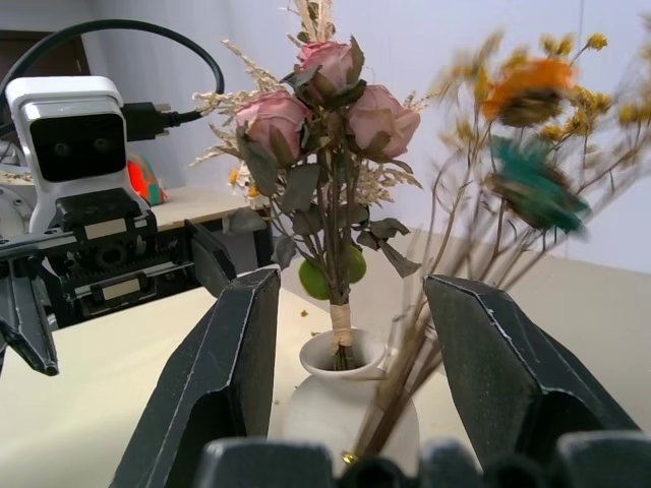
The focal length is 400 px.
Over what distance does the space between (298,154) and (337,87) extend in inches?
1.68

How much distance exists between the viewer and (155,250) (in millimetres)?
210

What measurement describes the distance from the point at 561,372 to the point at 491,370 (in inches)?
0.43

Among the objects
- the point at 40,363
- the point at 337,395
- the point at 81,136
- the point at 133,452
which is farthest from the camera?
the point at 337,395

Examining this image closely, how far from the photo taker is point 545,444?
0.064 meters

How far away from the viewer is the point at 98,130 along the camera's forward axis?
0.607 feet

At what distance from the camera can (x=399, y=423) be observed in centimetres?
22.8

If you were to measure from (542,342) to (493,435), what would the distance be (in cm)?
1.8

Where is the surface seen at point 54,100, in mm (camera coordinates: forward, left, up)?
(175, 117, 63)

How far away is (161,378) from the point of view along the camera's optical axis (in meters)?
0.066

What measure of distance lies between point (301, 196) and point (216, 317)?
0.556 feet

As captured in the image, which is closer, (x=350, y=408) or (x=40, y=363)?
(x=40, y=363)

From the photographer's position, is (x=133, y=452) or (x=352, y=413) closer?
(x=133, y=452)

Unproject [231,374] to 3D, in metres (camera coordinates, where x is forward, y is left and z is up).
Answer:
(0.062, 0.014, -0.020)

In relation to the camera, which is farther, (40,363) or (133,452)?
(40,363)

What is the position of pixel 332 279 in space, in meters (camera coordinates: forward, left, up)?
(0.252, -0.008, -0.022)

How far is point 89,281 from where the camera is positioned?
0.623ft

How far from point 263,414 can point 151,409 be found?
2.2 centimetres

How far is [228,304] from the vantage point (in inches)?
3.01

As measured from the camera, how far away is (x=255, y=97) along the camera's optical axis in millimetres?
228

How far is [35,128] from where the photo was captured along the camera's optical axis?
0.170 meters

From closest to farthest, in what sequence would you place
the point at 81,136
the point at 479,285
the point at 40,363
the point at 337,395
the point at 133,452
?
the point at 133,452
the point at 479,285
the point at 40,363
the point at 81,136
the point at 337,395

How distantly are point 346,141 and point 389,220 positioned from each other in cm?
7.0
